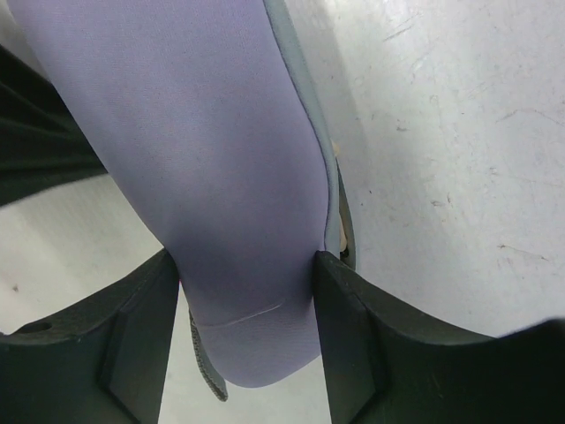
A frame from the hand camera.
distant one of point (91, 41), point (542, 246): point (542, 246)
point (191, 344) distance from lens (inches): 8.7
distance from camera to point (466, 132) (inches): 6.2
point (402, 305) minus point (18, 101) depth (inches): -1.4
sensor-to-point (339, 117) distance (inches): 6.3
